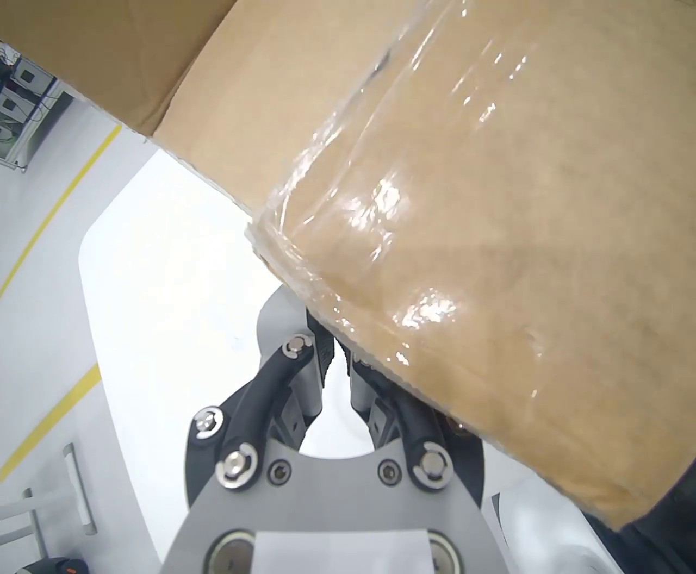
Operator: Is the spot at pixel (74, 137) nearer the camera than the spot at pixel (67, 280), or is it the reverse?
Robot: The spot at pixel (67, 280).
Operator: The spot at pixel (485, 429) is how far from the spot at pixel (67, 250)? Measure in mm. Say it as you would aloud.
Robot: Two thousand three hundred twenty-five millimetres.
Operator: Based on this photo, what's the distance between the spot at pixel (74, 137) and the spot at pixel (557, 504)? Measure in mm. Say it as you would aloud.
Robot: Three thousand one hundred seventy-one millimetres.
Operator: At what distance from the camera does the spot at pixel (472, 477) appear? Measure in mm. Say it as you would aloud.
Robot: Sixty-two millimetres.
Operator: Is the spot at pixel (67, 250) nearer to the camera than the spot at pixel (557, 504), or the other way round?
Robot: The spot at pixel (557, 504).
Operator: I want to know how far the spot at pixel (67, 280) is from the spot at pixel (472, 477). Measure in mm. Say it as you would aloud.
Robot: Two thousand two hundred twenty-three millimetres.
